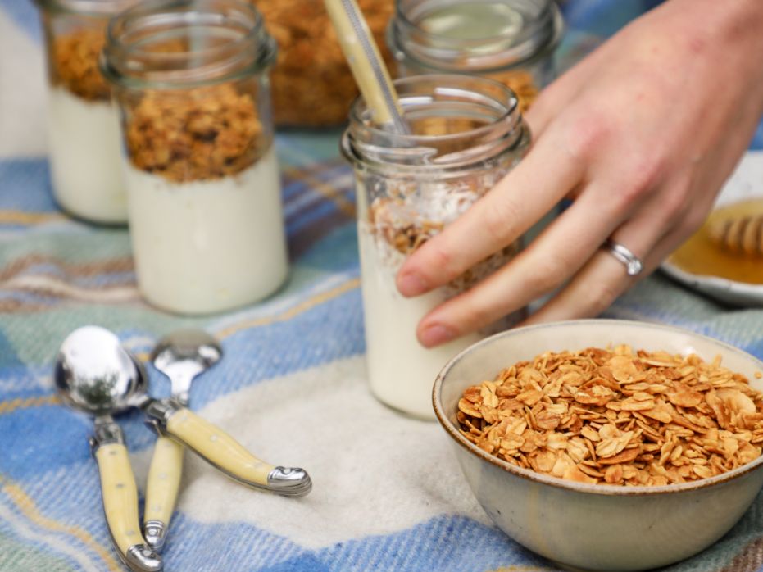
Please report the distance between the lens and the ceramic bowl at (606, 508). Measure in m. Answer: 0.53 meters
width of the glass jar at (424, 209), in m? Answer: 0.06 meters
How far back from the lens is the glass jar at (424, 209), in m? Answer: 0.64 meters
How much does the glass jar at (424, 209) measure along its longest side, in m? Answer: 0.13 meters
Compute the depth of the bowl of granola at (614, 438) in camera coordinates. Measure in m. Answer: 0.55 meters
